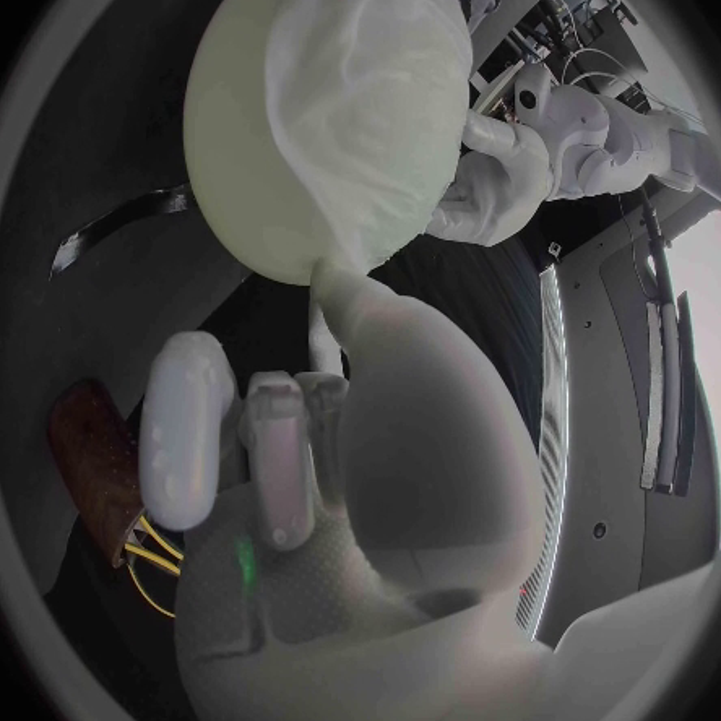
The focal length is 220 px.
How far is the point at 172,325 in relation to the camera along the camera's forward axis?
8.25 inches

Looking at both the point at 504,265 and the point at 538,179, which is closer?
the point at 538,179

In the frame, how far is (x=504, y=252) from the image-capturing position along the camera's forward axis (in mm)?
1571

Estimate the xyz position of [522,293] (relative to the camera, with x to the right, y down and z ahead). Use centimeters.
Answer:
(140.5, -46.1, 155.8)

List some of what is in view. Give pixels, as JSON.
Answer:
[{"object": "mask", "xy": [362, 111]}]

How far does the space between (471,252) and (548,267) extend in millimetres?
1644

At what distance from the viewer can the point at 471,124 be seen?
0.11 metres

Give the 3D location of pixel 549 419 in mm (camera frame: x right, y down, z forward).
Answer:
(1344, 351, 1192)

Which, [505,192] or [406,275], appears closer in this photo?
[505,192]

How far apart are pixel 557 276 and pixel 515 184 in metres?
2.66

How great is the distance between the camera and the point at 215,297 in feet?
0.86

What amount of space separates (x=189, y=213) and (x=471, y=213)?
0.907 ft

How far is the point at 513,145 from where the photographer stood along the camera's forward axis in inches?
4.97

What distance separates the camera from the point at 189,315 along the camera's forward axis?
0.23 metres

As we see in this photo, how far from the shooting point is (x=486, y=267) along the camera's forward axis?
1.33 m

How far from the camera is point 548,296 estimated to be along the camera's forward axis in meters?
1.79

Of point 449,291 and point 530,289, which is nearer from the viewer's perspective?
point 449,291

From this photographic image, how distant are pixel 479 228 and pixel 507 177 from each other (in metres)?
0.06
